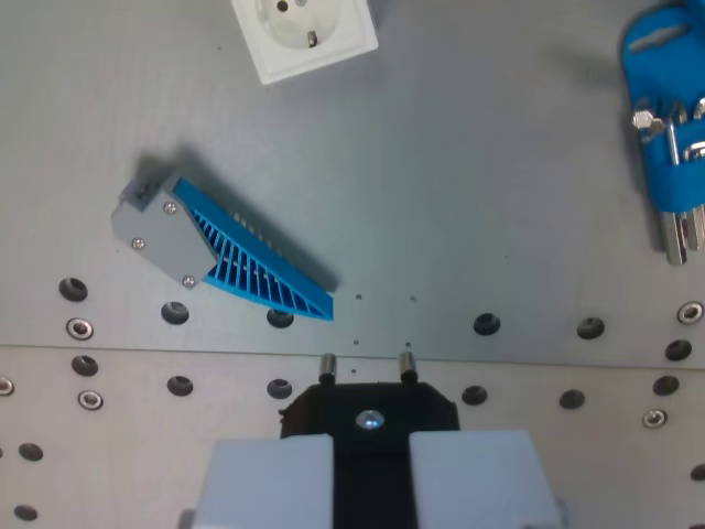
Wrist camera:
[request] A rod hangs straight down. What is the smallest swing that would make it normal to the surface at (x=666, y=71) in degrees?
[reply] 11 degrees
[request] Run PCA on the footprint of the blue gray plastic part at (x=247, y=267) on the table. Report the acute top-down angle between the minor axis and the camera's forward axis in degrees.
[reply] 44 degrees
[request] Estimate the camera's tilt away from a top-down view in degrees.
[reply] 28 degrees
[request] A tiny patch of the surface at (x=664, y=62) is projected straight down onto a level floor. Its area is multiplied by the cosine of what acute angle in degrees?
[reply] 10 degrees
